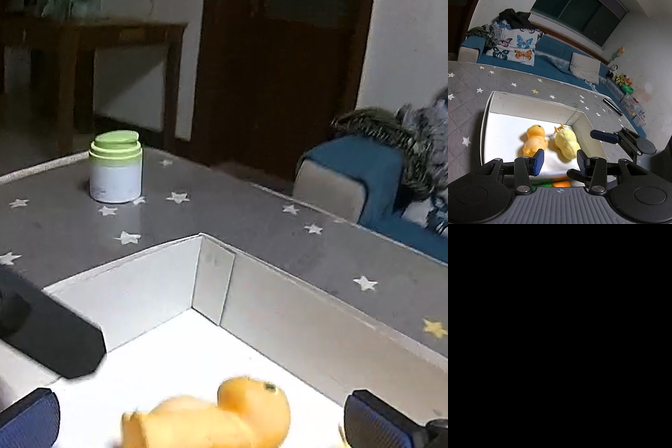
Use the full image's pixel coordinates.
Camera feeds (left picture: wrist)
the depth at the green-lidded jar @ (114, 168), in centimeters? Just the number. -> 54.3
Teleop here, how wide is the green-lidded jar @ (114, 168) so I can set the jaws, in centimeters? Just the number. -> 6.1
